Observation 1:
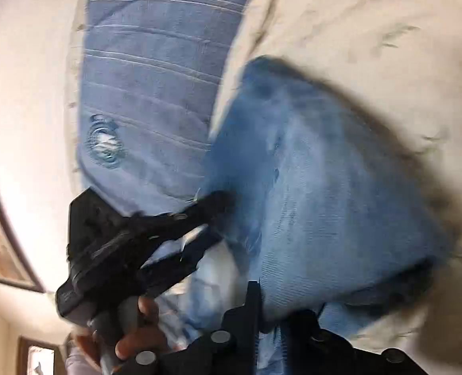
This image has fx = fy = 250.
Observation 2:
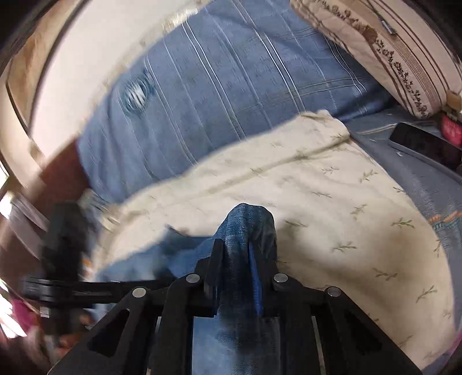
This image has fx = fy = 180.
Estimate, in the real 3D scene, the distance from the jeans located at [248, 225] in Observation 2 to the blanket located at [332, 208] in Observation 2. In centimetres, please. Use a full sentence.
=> The 3D distance between the jeans located at [248, 225] in Observation 2 and the blanket located at [332, 208] in Observation 2 comes to 11 centimetres.
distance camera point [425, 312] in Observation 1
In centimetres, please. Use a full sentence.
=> From the lens, point [425, 312] in Observation 1 is about 6 centimetres away.
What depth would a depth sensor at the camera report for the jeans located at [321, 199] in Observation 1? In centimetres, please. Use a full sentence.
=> Measured from the camera, the jeans located at [321, 199] in Observation 1 is 9 centimetres away.
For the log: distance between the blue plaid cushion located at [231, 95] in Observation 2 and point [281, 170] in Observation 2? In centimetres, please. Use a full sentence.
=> The real-world distance between the blue plaid cushion located at [231, 95] in Observation 2 and point [281, 170] in Observation 2 is approximately 24 centimetres.
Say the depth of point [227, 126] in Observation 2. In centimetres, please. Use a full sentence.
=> In camera coordinates, point [227, 126] in Observation 2 has a depth of 40 centimetres.
